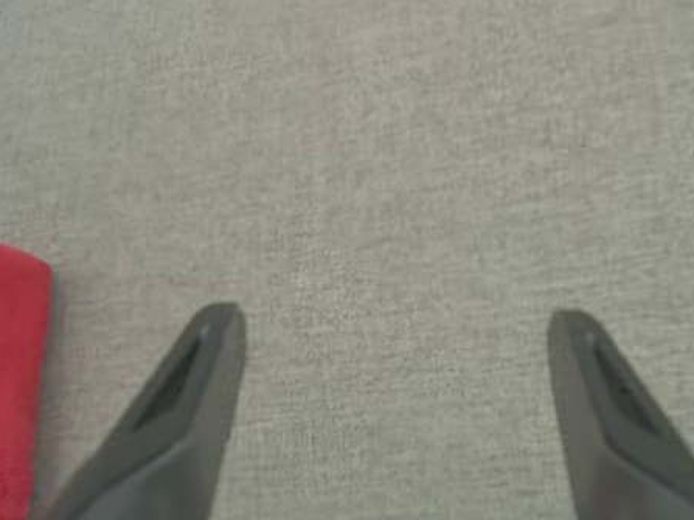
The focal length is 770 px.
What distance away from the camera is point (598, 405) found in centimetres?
8.7

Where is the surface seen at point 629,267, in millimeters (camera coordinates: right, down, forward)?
(65, 2, 173)

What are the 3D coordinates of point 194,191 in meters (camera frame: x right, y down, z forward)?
(-0.044, -0.020, 0.221)

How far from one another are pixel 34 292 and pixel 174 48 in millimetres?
92

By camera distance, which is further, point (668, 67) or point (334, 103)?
point (334, 103)

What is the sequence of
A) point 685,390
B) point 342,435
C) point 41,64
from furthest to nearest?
point 41,64
point 342,435
point 685,390

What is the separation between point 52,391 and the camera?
0.210 meters

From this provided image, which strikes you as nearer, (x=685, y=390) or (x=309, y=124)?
(x=685, y=390)

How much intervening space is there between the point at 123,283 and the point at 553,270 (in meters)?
0.117

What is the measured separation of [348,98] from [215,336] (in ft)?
0.441

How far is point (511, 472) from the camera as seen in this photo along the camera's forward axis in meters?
0.165

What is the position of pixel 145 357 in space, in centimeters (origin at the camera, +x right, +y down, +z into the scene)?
(-5.3, 2.6, 20.4)

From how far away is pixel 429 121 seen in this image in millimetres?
206

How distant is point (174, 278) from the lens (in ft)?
0.691

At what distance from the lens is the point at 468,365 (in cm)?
17.6

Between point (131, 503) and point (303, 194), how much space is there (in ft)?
0.463

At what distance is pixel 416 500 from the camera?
0.554 ft

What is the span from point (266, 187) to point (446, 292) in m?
0.062

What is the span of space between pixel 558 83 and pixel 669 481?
143mm

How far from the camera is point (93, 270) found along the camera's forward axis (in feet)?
0.724

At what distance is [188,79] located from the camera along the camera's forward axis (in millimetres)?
241

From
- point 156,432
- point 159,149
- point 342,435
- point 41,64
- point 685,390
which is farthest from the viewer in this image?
point 41,64

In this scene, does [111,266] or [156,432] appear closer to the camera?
[156,432]
